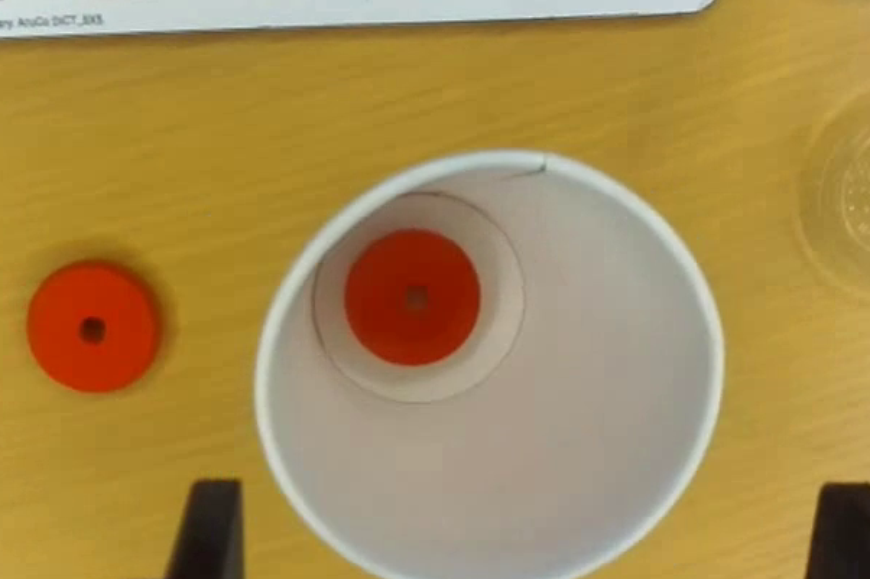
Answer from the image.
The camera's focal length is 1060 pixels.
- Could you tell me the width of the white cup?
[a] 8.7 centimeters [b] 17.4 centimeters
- [a] 8.7 centimeters
